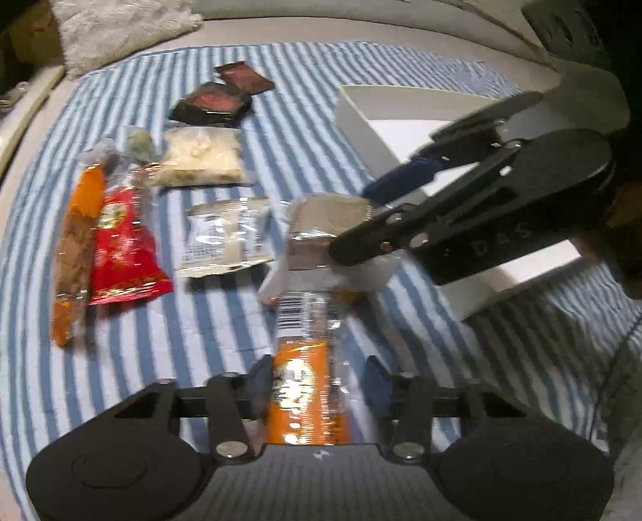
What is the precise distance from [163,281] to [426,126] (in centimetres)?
35.9

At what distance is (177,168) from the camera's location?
8.50 inches

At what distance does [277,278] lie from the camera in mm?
177

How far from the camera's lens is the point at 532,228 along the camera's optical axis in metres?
0.082

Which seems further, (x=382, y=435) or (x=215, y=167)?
(x=215, y=167)

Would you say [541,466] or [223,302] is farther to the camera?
[223,302]

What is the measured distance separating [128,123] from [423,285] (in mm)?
354

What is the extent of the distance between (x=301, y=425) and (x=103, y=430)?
0.276 ft

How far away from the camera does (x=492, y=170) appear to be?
10.2cm

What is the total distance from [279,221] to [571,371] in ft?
0.994

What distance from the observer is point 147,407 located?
0.079 m

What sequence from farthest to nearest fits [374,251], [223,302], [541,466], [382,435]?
[223,302], [382,435], [374,251], [541,466]

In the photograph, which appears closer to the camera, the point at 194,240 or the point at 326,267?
the point at 326,267

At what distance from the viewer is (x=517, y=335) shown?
21.1cm

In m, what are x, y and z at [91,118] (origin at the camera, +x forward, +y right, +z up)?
(0.241, -0.283, 0.215)

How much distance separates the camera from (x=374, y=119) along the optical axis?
1.058 ft

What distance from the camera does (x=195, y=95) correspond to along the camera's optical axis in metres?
0.261

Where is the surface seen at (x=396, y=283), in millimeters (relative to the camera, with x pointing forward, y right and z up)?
(219, 58, 6)

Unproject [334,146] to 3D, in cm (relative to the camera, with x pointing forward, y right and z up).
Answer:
(29.0, 1.5, 15.4)

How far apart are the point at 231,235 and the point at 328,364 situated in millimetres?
119

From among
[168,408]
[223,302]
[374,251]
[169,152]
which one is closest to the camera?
[168,408]

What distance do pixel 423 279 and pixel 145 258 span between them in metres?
0.205

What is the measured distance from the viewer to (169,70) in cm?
31.9
